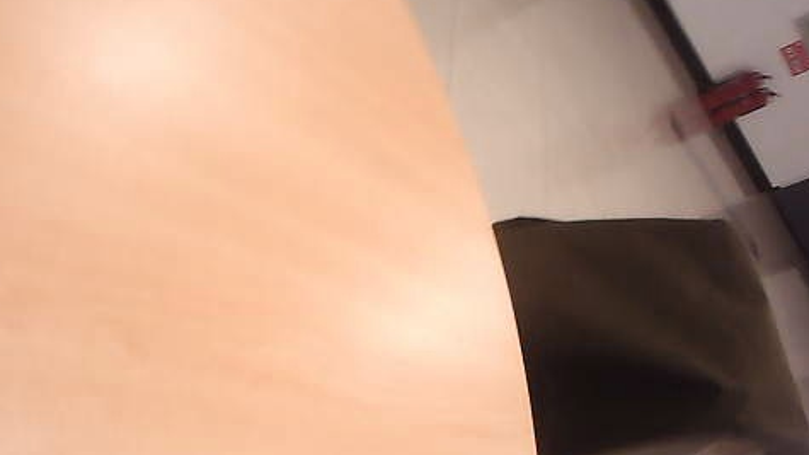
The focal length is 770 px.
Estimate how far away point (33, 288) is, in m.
0.223
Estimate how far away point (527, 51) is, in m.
2.613
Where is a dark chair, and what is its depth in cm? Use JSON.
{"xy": [642, 328], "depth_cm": 65.9}
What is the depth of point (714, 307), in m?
0.676
